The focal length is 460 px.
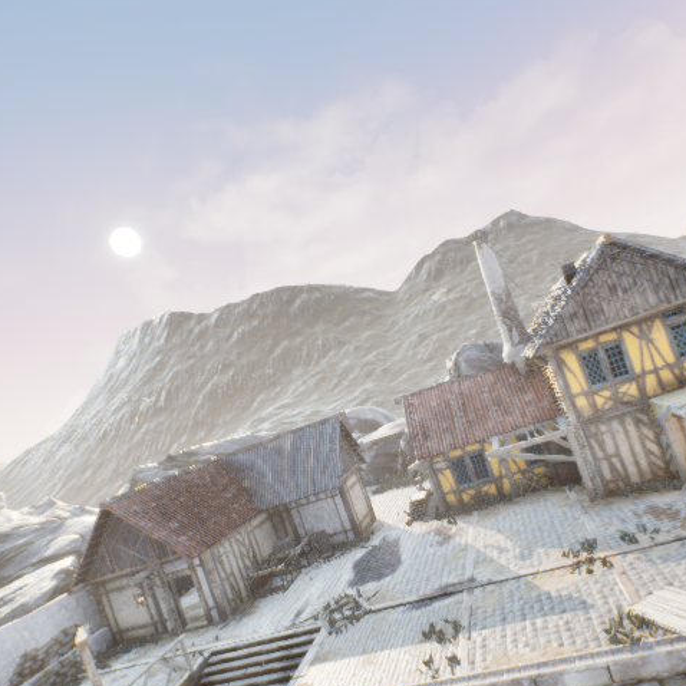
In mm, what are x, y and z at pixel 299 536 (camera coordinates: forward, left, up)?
(22289, 2113, -9704)

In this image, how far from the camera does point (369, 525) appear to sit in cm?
2284

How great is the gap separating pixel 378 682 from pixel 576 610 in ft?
16.6

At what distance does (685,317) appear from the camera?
15091 millimetres

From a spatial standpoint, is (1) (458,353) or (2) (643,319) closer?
(2) (643,319)

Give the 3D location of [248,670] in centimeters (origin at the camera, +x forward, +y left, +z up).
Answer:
(1410, 299, -1057)

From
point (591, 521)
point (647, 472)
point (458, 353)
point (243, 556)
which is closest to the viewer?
point (591, 521)

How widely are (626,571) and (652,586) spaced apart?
3.15 feet

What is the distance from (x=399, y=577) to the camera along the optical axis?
51.1 feet

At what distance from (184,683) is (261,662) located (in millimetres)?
2395

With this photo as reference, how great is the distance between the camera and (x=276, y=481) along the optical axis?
2273 cm

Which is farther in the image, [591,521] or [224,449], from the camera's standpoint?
[224,449]

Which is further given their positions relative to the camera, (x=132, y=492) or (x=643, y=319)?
(x=132, y=492)

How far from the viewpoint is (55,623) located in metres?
18.1

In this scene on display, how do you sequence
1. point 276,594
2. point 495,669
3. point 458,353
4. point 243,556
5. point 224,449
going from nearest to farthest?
1. point 495,669
2. point 276,594
3. point 243,556
4. point 458,353
5. point 224,449

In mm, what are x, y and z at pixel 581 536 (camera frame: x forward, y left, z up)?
(13550, -7657, -6207)

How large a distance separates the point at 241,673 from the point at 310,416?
5863 centimetres

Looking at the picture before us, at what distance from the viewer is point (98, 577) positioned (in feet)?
62.1

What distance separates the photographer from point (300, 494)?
70.5ft

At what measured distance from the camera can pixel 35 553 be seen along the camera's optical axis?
95.3 ft

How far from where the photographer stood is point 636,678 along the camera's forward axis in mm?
7837

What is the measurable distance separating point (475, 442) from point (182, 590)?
55.1ft

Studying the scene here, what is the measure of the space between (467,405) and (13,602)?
23183 mm
